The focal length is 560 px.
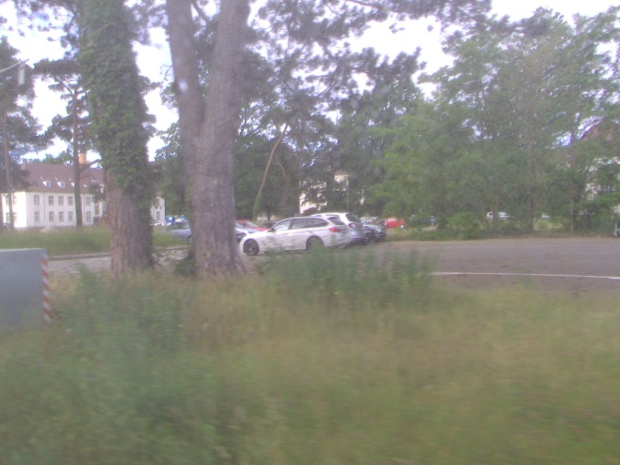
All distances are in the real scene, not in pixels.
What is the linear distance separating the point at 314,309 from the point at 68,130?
125ft

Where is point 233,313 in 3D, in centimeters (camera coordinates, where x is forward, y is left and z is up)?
(634, 89, -89)

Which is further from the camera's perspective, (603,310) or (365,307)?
(603,310)

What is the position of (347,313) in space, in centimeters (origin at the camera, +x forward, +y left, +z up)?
(614, -38, -84)

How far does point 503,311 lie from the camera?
6193 millimetres

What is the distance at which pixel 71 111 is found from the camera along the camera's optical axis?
37074 millimetres

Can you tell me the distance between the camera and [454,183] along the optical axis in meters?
26.1

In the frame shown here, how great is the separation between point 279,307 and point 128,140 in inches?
155

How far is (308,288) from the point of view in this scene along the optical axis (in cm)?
728

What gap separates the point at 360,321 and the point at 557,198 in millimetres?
27772

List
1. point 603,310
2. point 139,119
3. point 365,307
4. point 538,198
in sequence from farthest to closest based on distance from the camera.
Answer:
point 538,198 → point 139,119 → point 603,310 → point 365,307

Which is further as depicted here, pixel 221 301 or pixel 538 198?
pixel 538 198

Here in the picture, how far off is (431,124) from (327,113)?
42.2 feet

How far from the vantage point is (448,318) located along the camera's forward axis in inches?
235

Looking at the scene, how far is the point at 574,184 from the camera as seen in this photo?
88.7 ft

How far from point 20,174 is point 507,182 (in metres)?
63.7

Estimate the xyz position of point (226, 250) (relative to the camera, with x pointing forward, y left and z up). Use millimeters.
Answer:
(8957, 1365, -286)

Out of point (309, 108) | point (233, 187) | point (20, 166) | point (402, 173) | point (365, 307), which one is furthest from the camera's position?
point (20, 166)

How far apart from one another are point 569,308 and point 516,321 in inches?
70.7

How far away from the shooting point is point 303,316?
5.89 m

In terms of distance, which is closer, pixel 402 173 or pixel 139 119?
pixel 139 119

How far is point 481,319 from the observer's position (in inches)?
240

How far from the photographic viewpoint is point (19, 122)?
56090 mm
